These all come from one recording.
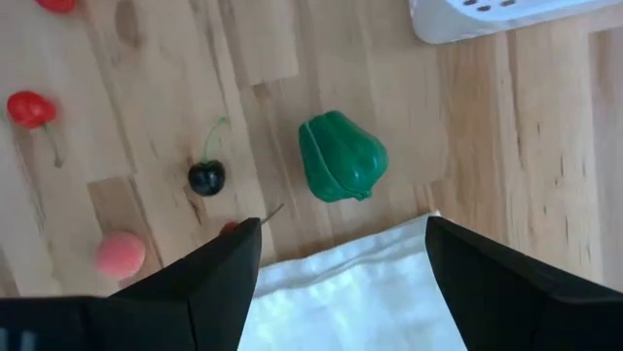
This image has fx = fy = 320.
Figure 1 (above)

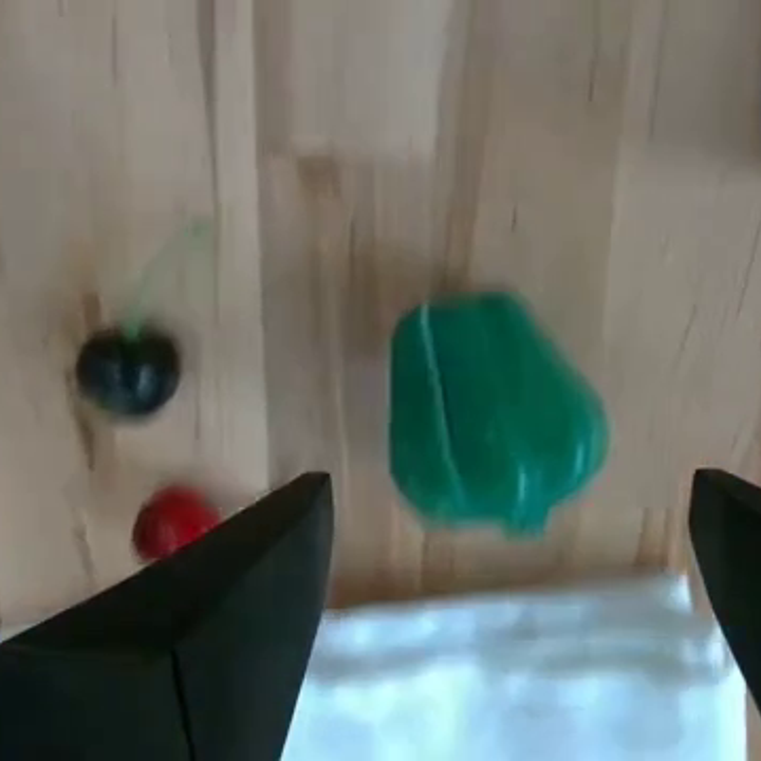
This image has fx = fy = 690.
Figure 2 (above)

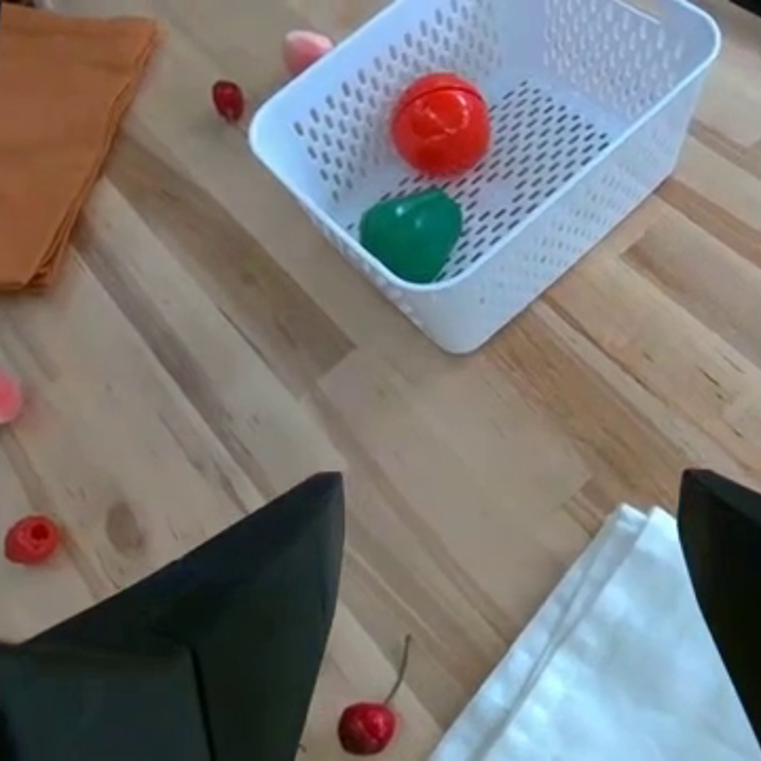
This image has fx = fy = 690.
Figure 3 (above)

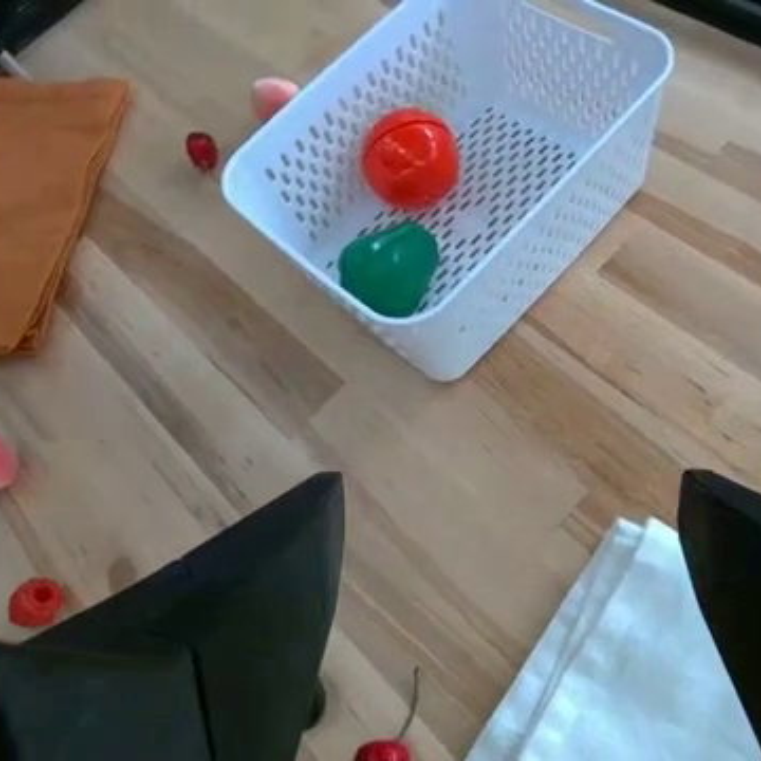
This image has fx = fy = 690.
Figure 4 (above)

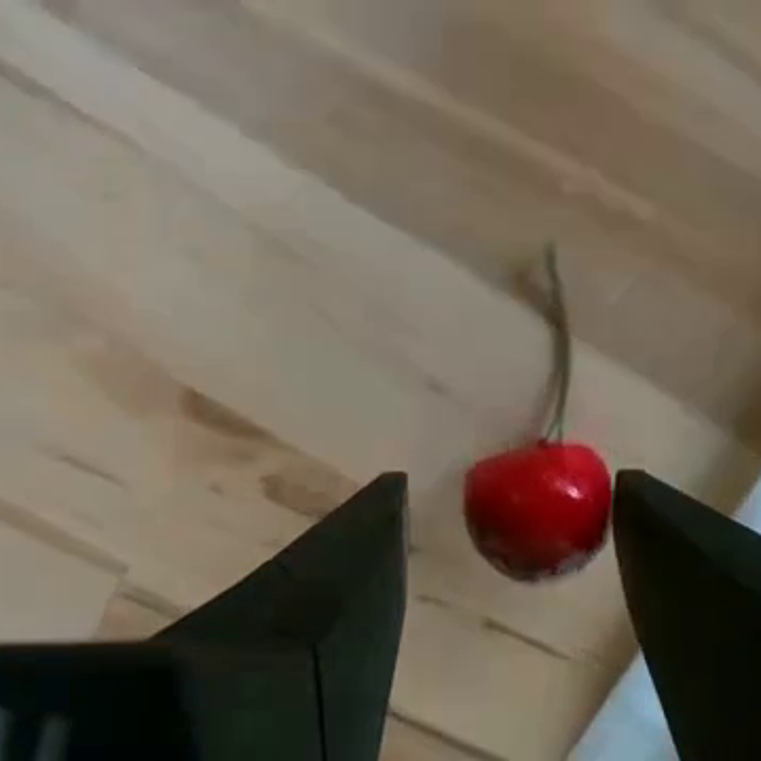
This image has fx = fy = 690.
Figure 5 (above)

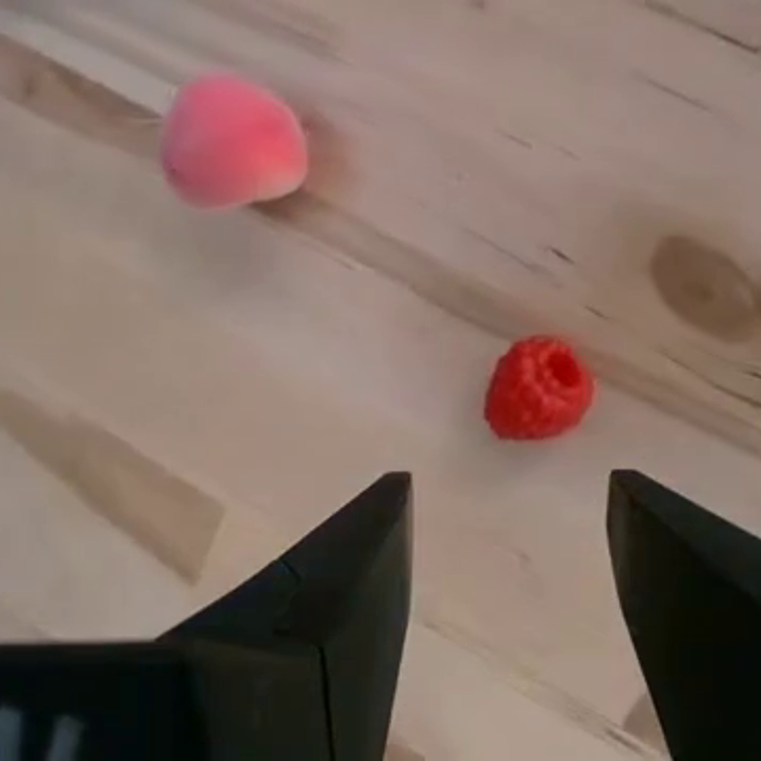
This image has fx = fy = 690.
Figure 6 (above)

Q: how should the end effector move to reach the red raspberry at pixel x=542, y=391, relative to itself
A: About 0.3 in right, 0.0 in up and 1.8 in forward.
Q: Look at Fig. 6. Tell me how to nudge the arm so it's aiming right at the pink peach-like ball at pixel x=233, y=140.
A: Translate 2.4 in left and 2.1 in up.
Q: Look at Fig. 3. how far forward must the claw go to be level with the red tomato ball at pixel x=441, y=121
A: About 11.6 in along the axis.
